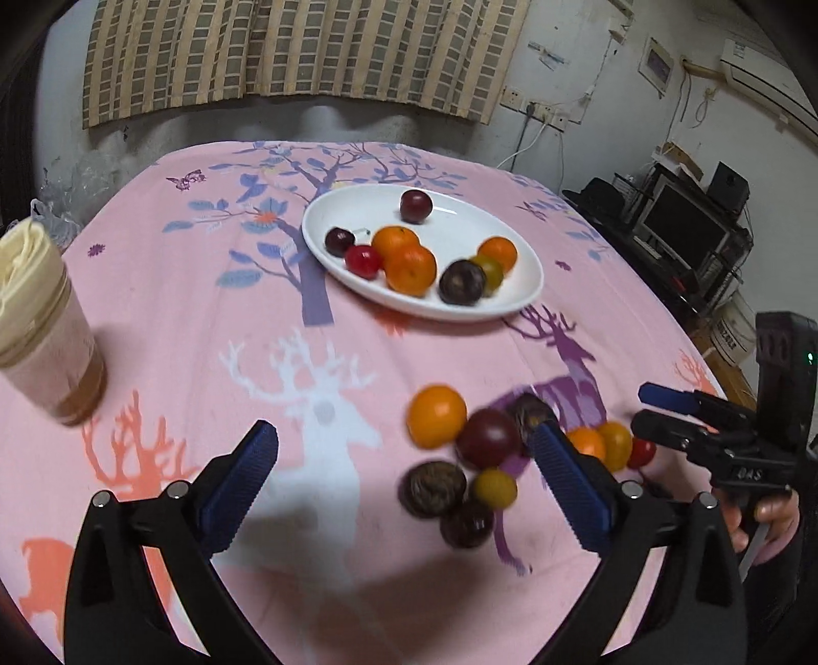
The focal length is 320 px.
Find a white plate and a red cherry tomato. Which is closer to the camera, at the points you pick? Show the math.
White plate: pixel (455, 227), depth ≈ 38.2 cm
Red cherry tomato: pixel (362, 259), depth ≈ 25.2 cm
Compare the depths: 25.2 < 38.2
Closer: red cherry tomato
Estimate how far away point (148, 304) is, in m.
0.194
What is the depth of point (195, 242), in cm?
25.7
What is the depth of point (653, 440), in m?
0.140
